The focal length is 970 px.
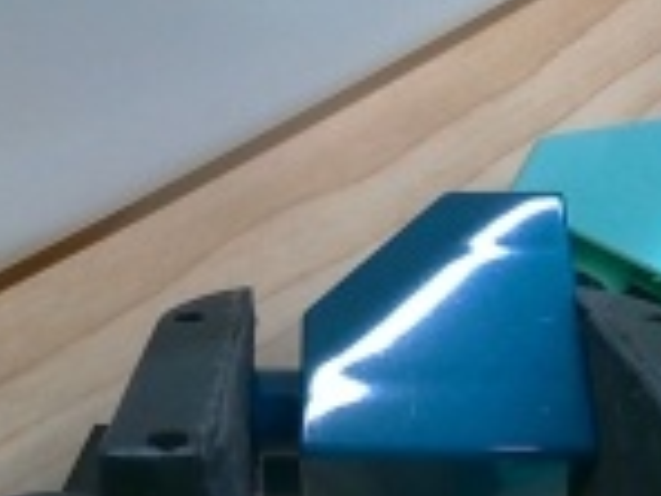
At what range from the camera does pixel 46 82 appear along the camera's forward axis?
12.0 centimetres

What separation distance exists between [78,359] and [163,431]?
7.6 cm

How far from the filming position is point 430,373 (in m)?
0.096

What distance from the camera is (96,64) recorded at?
0.124 m

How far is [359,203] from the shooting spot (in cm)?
17.2

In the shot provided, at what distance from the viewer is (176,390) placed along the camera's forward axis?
0.083 meters

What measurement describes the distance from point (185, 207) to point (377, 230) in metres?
0.033

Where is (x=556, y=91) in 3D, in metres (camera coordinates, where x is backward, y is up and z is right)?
(-0.195, 0.031, 0.045)

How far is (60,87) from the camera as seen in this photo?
0.122 metres

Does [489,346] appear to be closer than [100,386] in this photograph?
Yes

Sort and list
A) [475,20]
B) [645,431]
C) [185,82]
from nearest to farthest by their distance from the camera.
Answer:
[645,431] < [185,82] < [475,20]

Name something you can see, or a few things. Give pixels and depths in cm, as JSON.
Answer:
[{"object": "dark blue sloped brick", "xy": [448, 368], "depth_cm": 9.6}]

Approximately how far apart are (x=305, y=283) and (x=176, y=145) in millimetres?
31

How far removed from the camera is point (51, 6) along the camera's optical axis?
11.2 centimetres

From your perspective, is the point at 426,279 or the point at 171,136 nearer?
the point at 426,279

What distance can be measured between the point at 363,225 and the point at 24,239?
58mm

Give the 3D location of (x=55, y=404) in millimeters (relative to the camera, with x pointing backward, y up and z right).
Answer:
(-143, -23, -41)

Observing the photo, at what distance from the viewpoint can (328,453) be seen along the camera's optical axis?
0.299 ft
